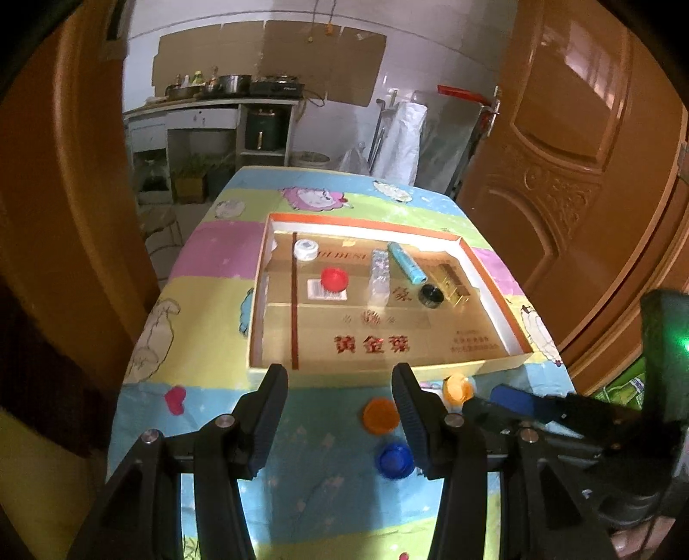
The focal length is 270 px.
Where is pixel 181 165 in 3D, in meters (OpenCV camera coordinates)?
(-1.125, -0.953, 1.425)

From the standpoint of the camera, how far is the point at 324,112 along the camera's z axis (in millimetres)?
1574

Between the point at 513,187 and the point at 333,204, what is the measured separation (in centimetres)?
68.7

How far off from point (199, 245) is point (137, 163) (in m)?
1.831

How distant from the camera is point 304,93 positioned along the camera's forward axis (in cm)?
144.8

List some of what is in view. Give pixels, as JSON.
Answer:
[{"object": "orange-rimmed cardboard tray", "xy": [386, 369]}]

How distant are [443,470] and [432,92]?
2138 mm

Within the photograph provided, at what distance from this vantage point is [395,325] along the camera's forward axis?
0.894 ft

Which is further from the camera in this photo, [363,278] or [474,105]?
[474,105]

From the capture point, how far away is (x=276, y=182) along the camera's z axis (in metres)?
0.485

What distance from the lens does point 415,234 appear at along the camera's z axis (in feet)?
1.239

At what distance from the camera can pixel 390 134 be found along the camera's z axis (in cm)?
122.7

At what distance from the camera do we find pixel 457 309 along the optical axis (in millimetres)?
310

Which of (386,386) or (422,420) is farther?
(386,386)

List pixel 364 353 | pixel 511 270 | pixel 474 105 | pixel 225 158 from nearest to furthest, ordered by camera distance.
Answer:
pixel 364 353, pixel 511 270, pixel 474 105, pixel 225 158

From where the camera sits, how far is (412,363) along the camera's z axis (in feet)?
0.803

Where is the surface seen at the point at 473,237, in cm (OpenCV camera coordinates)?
(27.1, -13.1, 48.6)

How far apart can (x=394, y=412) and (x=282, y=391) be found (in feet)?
0.414
